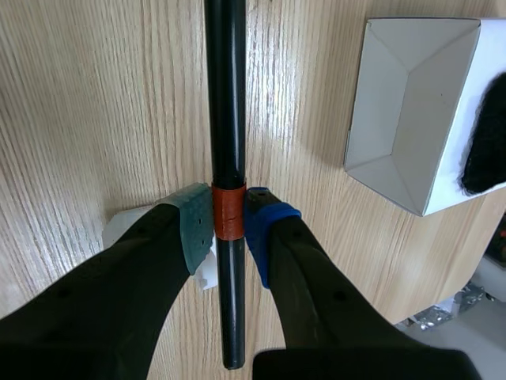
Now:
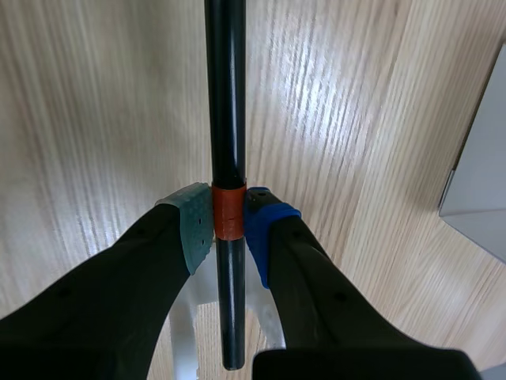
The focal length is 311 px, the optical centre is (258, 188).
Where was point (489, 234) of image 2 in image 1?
[377, 179]
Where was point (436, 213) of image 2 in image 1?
[342, 169]
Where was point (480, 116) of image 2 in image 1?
[360, 83]
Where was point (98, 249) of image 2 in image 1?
[41, 219]
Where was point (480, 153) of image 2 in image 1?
[364, 113]
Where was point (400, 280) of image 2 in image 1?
[324, 232]
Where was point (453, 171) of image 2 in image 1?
[349, 131]
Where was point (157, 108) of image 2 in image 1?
[78, 89]
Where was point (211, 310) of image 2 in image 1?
hidden
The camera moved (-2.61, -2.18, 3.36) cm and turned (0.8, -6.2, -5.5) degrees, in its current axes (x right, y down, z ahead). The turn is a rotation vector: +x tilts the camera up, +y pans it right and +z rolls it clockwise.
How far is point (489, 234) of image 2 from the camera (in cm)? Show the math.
In image 1: (377, 179)
Lens distortion: small
Without the rotation = (377, 179) rotated by (-0.8, 6.2, 5.5) degrees = (417, 197)
Disparity in x = 417 − 489 = -72 px
Pixels from centre = 417 − 258 = 159 px
Depth = (focal length × move right − pixels from centre × move ahead) ÷ disparity = (311 × (-2.61) − 159 × 3.36) ÷ (-72) = (-811.71 − 534.24) ÷ (-72) = -1345.95 ÷ (-72) = 18.7 cm
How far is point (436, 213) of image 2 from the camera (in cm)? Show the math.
In image 1: (342, 169)
Lens distortion: small
Without the rotation = (342, 169) rotated by (-0.8, 6.2, 5.5) degrees = (381, 183)
Disparity in x = 381 − 436 = -55 px
Pixels from centre = 381 − 258 = 123 px
Depth = (focal length × move right − pixels from centre × move ahead) ÷ disparity = (311 × (-2.61) − 123 × 3.36) ÷ (-55) = (-811.71 − 413.28) ÷ (-55) = -1224.99 ÷ (-55) = 22.3 cm
